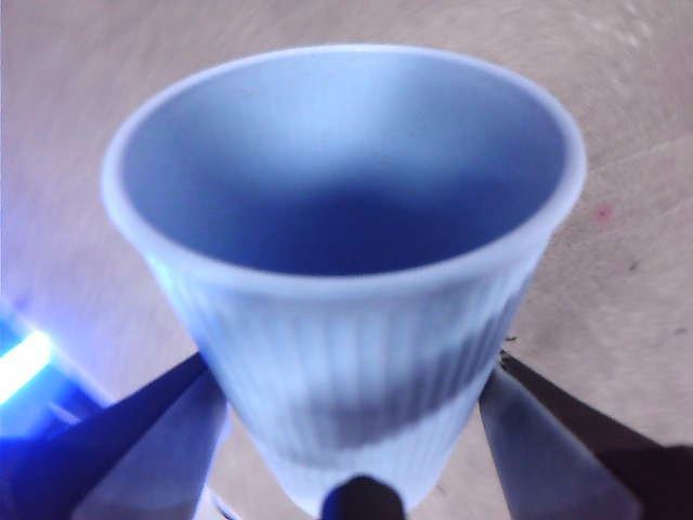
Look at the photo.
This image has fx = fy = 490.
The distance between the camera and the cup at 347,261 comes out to 0.14 metres.
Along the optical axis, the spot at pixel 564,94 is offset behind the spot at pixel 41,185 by 0.05 metres.
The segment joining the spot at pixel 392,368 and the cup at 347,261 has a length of 0.07 metres.
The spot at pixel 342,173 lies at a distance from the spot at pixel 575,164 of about 0.06 metres.
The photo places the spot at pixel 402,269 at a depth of 0.13 metres.
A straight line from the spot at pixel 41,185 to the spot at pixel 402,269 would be 0.16 metres long.
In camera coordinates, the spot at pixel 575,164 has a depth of 0.07 metres.
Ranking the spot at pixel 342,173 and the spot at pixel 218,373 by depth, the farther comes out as the spot at pixel 342,173.
